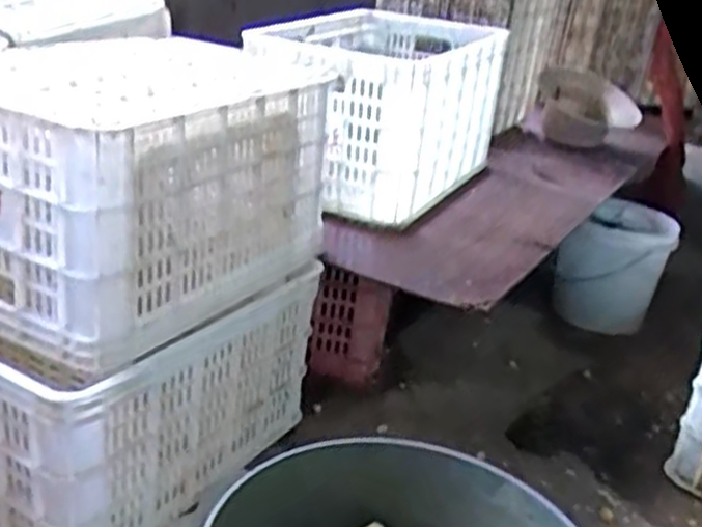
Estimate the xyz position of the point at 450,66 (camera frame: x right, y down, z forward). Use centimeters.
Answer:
(17.4, -34.4, 143.7)

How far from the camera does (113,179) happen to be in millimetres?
820

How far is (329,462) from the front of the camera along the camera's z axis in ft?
2.282

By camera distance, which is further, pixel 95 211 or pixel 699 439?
pixel 699 439

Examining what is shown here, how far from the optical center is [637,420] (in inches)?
63.21

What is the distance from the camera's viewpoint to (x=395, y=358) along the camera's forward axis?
1.841 metres

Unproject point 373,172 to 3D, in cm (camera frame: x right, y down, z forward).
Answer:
(3.9, -15.7, 141.9)

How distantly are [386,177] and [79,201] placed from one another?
2.164 feet

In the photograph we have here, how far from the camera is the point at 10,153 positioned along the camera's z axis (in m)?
0.895

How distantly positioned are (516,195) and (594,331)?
463 millimetres

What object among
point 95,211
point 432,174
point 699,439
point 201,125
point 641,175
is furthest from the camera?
point 641,175

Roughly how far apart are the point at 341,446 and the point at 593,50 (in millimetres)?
2160

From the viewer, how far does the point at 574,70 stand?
2563mm

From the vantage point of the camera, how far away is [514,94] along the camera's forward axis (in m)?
2.039

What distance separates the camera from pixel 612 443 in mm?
1588

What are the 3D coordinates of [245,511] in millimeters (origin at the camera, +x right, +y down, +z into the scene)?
(-85, 201, 659)

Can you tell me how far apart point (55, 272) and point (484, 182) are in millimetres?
1028

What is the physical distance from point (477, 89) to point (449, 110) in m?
0.170

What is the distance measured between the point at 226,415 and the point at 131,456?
18.5cm

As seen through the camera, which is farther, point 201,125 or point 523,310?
point 523,310

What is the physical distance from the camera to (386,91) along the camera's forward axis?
4.398 feet

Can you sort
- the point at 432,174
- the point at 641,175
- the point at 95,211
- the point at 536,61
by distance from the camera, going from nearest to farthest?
1. the point at 95,211
2. the point at 432,174
3. the point at 536,61
4. the point at 641,175

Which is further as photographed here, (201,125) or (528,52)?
(528,52)
